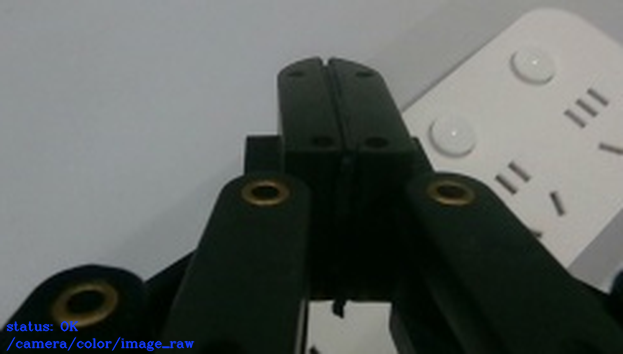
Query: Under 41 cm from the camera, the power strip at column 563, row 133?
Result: Yes.
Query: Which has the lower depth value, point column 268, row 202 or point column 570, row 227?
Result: Point column 268, row 202.
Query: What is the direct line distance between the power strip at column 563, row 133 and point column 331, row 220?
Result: 13 cm.
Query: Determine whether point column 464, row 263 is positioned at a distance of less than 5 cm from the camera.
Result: No.
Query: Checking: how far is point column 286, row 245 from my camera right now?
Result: 7 cm.
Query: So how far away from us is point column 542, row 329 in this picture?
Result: 6 cm.
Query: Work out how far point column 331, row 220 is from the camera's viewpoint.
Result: 9 cm.
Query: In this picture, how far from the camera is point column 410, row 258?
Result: 8 cm.
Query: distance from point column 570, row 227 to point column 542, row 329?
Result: 13 cm.
